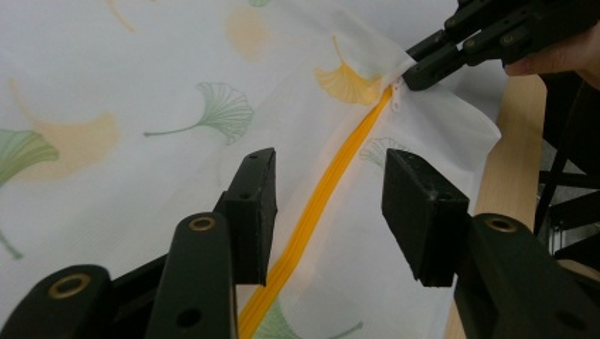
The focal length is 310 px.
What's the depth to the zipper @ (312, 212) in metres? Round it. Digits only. 0.18
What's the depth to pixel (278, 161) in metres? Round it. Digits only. 0.18
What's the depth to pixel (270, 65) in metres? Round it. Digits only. 0.22
